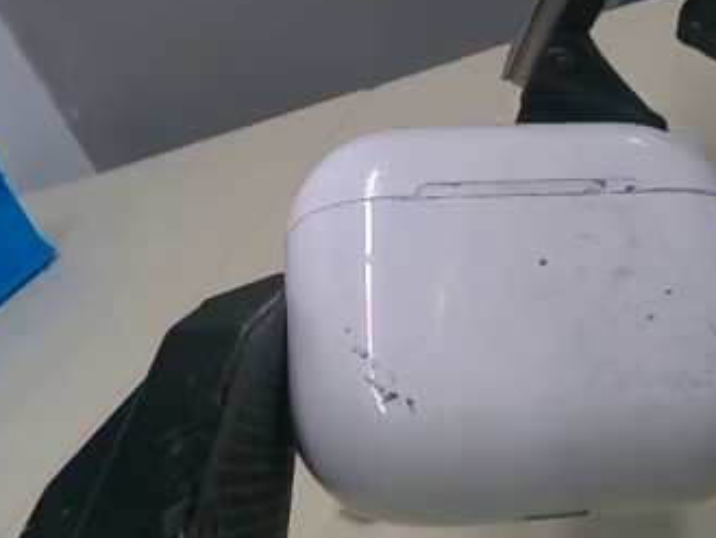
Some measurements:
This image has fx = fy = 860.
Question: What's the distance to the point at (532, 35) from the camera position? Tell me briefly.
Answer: 14.3 centimeters or so.

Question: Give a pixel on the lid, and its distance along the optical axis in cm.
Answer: (505, 155), 9.0 centimeters

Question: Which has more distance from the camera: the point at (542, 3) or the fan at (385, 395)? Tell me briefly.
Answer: I can't answer that: there isn't a fan in the photo.

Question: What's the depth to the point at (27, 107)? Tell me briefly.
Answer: 87.4 centimeters or so.

